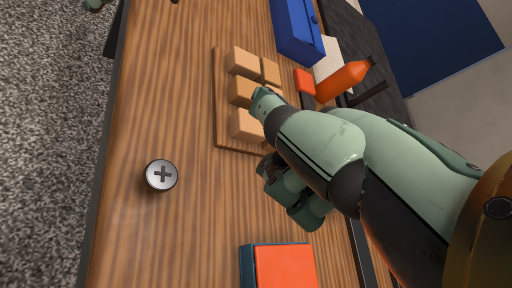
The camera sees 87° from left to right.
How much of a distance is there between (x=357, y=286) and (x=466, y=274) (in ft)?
2.539

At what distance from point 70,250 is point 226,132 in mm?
899

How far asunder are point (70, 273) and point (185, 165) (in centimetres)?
86.6

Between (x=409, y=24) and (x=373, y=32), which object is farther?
(x=409, y=24)

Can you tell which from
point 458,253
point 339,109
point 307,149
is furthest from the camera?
point 339,109

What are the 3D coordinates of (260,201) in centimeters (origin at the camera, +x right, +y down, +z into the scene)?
(1.0, 12.9, 60.1)

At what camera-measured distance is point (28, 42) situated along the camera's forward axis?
4.027 ft

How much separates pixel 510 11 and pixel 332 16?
123.09 inches

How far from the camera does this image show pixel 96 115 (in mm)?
1289

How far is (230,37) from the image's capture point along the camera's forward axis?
766 millimetres

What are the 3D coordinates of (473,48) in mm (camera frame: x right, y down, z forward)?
(2821, -1239, 3476)

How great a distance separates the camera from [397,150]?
0.229ft

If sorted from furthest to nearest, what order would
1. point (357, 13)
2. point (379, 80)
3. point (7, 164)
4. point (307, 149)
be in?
1. point (357, 13)
2. point (379, 80)
3. point (7, 164)
4. point (307, 149)

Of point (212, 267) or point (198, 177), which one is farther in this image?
point (198, 177)

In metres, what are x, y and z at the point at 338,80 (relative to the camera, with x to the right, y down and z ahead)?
(0.262, -0.201, 0.850)

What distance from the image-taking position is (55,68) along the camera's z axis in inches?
49.45

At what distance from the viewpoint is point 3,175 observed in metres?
0.997

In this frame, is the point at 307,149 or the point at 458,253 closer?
the point at 458,253

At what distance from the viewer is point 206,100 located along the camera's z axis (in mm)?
618

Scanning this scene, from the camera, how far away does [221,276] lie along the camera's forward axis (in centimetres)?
47.9

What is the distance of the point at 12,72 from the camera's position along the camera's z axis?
114.3 cm

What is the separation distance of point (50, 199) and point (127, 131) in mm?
857

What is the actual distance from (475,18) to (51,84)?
4020 millimetres
